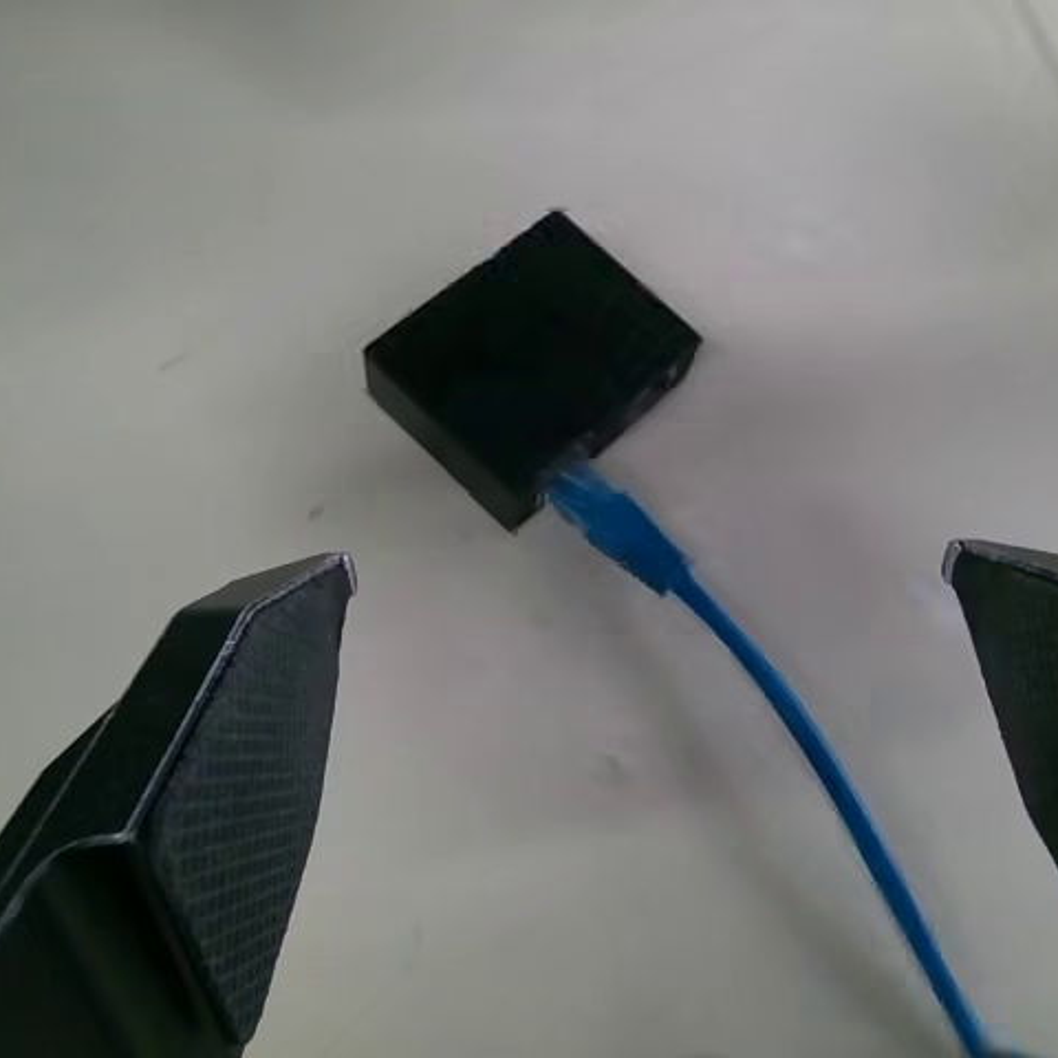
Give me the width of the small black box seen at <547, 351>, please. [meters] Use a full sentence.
Side to side, the width of the small black box seen at <547, 351> is about 0.054 meters.
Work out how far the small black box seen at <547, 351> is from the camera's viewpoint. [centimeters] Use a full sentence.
Along the camera's viewing axis, the small black box seen at <547, 351> is 17.0 centimeters out.
